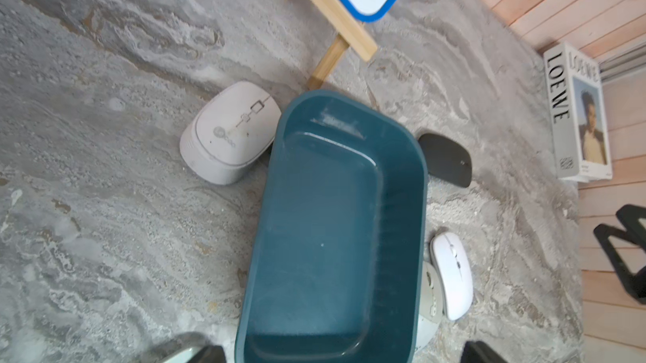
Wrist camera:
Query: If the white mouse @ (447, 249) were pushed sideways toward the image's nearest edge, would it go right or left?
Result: right
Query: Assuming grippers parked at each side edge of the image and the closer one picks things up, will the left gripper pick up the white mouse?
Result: no
